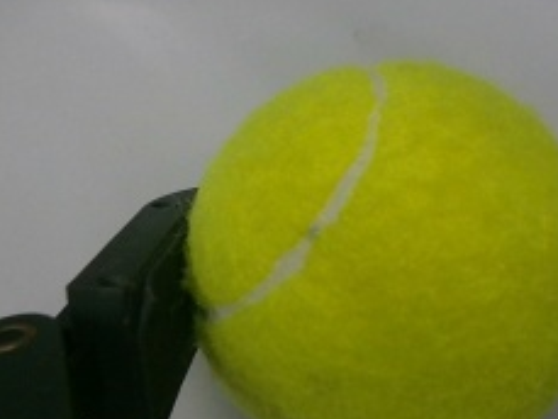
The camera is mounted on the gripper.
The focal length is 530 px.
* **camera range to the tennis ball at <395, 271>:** 6.2cm
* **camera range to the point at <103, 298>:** 6.8cm
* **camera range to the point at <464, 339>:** 6.2cm
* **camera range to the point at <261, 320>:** 6.9cm
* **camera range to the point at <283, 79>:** 14.3cm
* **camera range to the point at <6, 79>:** 15.3cm
